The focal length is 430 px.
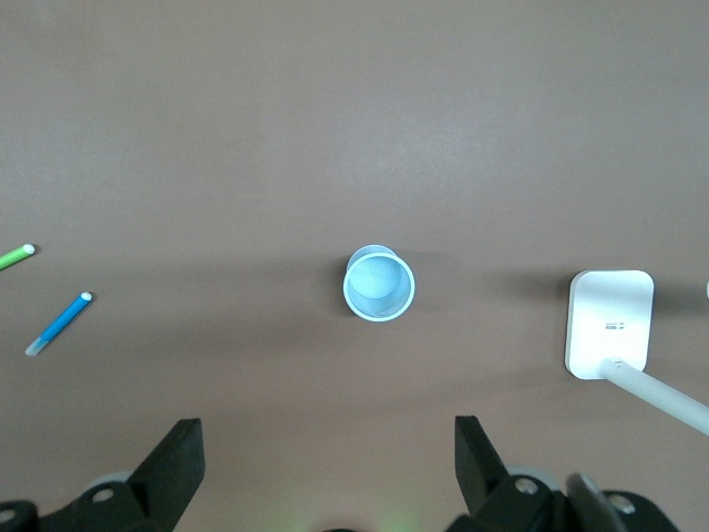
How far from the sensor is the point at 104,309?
25.17 inches

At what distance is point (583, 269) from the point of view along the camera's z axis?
25.23 inches

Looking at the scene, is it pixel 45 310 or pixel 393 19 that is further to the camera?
pixel 45 310

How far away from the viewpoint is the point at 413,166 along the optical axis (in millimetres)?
614

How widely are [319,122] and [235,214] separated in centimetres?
17.8

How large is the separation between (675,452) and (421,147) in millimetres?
640

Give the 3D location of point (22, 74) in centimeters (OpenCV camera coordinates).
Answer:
(-46.1, -26.6, 58.7)

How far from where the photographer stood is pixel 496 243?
2.077ft

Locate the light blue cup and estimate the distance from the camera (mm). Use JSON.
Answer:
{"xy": [380, 283], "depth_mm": 632}

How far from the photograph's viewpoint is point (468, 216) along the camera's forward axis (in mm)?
627

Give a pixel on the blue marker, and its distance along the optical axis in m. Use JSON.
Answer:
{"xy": [60, 324], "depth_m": 0.630}

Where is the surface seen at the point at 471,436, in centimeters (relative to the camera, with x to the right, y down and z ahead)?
(3.5, 5.2, 13.1)

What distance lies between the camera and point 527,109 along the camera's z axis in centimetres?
60.4

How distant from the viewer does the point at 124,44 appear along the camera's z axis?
58.3 centimetres

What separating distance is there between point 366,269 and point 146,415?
0.41m

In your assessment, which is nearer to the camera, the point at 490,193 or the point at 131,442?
the point at 490,193

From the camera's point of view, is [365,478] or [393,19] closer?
[393,19]

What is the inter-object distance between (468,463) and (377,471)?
0.62 m

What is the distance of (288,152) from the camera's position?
609 millimetres
